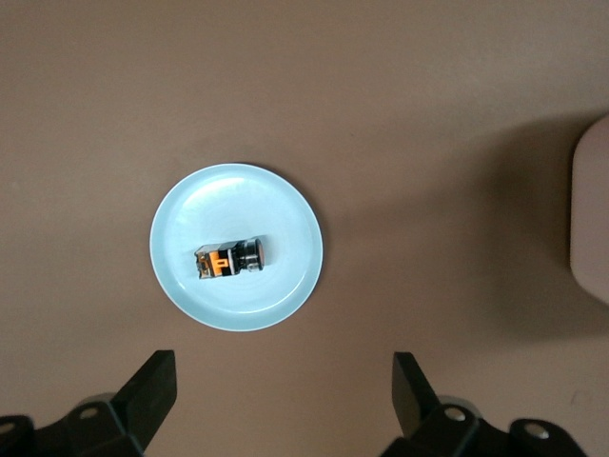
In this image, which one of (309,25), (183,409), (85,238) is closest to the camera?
(309,25)

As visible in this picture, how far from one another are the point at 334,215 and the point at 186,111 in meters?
0.19

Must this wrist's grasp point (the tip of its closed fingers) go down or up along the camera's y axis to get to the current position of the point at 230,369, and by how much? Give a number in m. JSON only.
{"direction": "down", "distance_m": 0.103}

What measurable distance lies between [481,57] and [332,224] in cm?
22.5

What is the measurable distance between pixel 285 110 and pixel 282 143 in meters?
0.03

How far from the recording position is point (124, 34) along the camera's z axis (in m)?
0.36

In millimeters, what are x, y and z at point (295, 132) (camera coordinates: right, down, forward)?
(-13, -104, 384)

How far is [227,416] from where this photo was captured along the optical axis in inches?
18.02

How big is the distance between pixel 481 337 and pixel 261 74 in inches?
15.15

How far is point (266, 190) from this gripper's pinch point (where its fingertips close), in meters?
0.25

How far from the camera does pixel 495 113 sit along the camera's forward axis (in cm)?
37.8

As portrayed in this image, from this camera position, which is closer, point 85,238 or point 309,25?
point 309,25

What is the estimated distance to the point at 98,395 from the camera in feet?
1.48

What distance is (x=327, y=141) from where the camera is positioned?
1.266 feet

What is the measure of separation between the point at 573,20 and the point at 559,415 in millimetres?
449

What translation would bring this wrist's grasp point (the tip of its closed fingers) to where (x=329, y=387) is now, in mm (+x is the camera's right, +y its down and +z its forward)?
(37, 126, 283)

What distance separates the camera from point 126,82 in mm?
374

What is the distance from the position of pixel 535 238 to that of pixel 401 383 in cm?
35.2

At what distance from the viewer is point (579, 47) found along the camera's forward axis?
364mm

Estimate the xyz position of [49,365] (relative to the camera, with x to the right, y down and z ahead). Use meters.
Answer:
(-0.313, 0.161, 0.443)

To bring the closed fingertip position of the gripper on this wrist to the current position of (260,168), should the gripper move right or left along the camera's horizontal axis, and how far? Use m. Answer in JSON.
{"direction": "left", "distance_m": 0.037}

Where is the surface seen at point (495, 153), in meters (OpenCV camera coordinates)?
(0.198, -0.083, 0.387)

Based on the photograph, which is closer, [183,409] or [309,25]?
[309,25]

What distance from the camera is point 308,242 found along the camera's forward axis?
0.40 m

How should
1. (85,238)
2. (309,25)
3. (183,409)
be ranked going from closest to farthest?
(309,25)
(85,238)
(183,409)

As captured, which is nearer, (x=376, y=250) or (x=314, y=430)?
(x=376, y=250)

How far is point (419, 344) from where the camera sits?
435 mm
